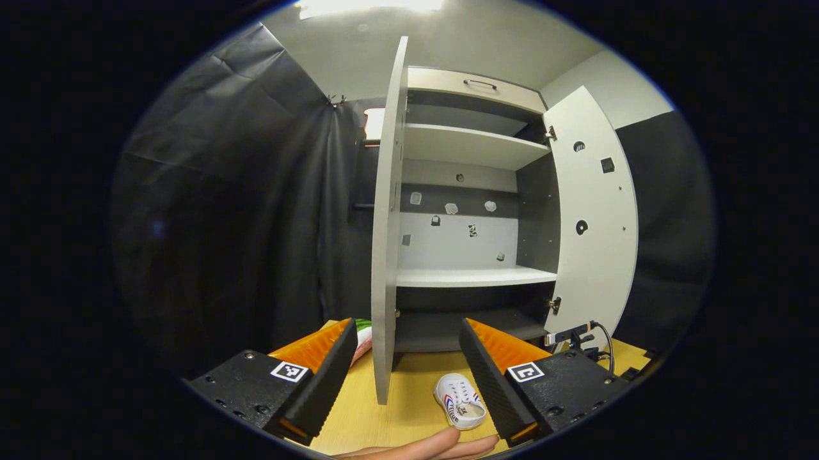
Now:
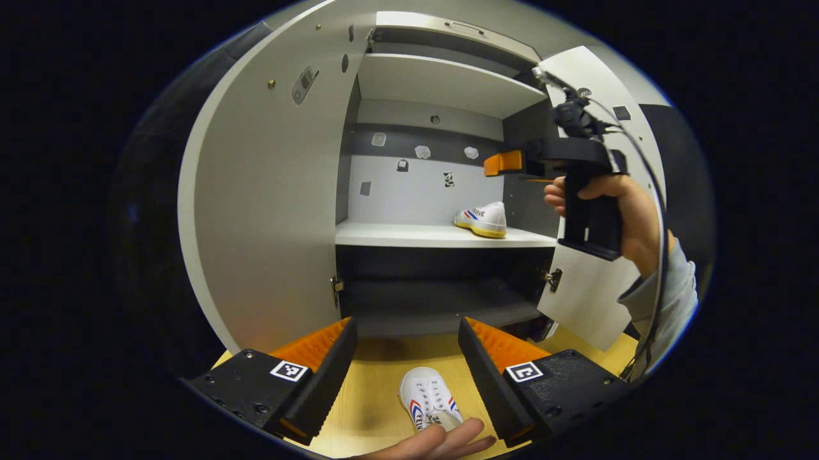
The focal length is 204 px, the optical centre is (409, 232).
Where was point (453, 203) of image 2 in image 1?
[477, 250]
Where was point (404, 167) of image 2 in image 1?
[437, 222]
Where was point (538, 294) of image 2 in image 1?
[544, 317]
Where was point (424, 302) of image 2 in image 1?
[455, 327]
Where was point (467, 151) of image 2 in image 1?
[487, 205]
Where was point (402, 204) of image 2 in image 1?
[436, 250]
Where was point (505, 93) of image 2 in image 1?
[516, 151]
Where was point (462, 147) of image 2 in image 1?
[482, 202]
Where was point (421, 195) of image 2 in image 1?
[451, 243]
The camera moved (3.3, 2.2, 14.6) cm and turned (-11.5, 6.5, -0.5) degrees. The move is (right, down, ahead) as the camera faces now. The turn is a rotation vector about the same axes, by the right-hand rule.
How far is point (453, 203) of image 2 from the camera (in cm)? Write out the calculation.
Same point in image 1: (477, 250)
Lens distortion: small
With the camera's turn undone = (477, 250) rotated by (11.5, -6.5, 0.5) degrees = (452, 209)
Parallax in y = 209 - 203 = 6 px, too small to triangulate
Depth ≈ 59.0 cm
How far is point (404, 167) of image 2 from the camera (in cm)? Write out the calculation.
Same point in image 1: (437, 222)
Lens distortion: too large to triangulate
Depth ≈ 55.1 cm
